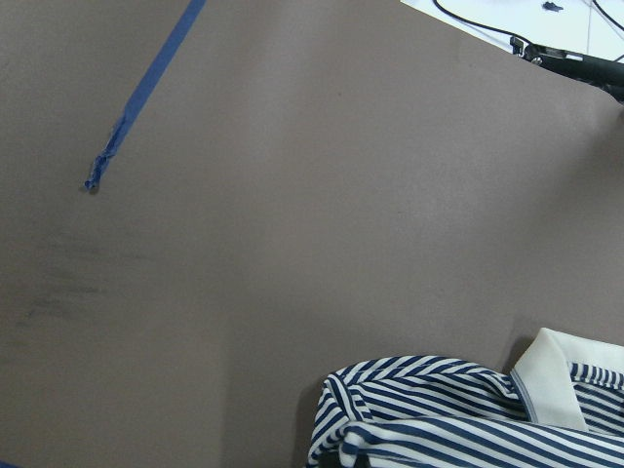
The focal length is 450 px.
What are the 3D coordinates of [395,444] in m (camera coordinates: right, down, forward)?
(0.036, 0.091, 0.199)

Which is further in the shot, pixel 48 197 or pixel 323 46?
pixel 323 46

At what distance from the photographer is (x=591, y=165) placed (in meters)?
0.373

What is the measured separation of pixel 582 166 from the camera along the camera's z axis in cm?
37.0

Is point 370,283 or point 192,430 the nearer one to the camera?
point 192,430

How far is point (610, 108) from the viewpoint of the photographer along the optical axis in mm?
402

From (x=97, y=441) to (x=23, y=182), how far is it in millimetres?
149

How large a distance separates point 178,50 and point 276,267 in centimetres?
16.8

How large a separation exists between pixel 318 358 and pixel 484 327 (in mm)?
115

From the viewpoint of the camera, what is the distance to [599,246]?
34.6cm

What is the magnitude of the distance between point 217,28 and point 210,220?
150mm

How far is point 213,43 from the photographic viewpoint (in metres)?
0.323

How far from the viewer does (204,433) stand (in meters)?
0.239

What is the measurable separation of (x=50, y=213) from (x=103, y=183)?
33 mm

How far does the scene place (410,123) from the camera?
1.121ft

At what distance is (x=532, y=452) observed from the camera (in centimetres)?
20.5

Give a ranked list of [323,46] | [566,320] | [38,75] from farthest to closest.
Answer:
[323,46]
[566,320]
[38,75]

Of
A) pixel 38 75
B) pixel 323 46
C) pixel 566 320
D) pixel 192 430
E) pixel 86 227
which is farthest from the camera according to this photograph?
pixel 323 46

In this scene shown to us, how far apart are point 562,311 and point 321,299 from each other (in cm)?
17.5

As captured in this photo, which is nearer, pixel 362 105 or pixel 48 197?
pixel 48 197

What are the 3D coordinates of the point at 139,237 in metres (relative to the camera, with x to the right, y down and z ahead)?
(-0.101, 0.000, 0.265)

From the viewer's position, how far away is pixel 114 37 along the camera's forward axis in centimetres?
30.6

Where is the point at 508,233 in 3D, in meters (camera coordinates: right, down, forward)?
(0.142, -0.002, 0.329)
